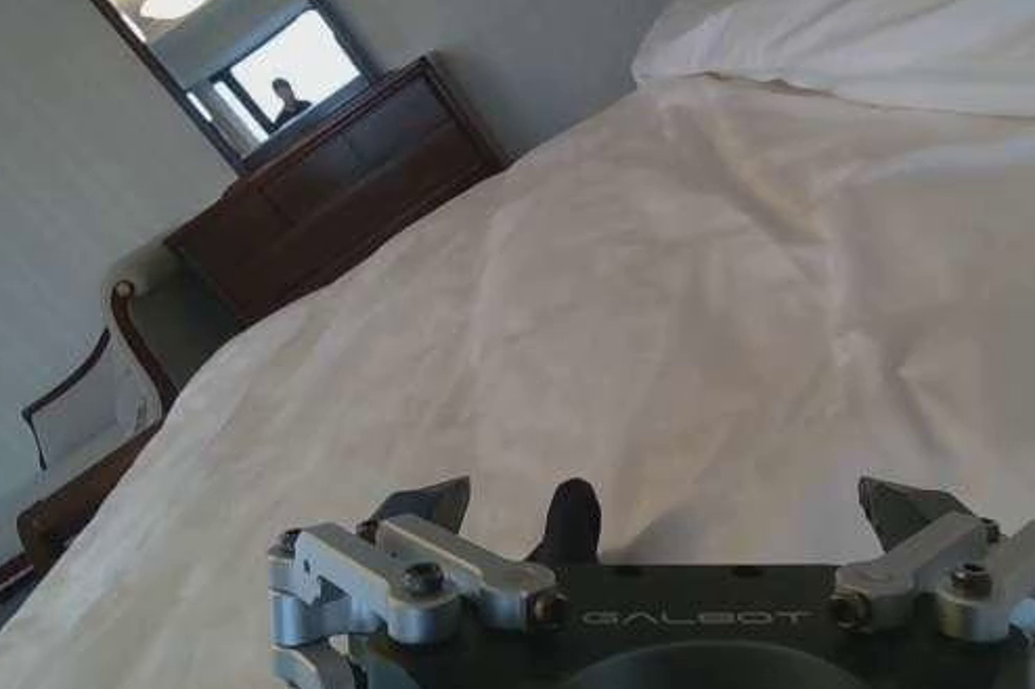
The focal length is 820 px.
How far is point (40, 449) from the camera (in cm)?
347.6
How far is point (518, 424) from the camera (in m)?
0.560
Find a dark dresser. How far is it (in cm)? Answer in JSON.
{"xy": [407, 147], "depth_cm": 295.9}
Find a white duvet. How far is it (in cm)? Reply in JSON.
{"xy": [742, 298], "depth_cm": 53.2}
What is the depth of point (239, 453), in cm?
87.1
